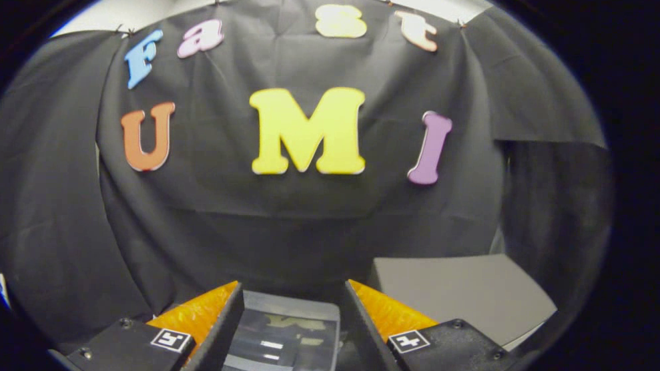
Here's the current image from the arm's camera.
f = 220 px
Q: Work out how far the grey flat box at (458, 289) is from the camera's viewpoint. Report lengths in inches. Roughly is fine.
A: Roughly 11in.
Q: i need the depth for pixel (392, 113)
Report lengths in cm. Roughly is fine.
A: Approximately 67cm.
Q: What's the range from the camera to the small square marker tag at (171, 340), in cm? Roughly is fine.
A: Roughly 4cm from the viewpoint.
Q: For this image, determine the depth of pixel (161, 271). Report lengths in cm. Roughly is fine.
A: 73cm or so.
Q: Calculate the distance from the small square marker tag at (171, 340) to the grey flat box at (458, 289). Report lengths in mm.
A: That's roughly 390mm.
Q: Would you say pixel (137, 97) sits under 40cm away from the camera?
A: No.
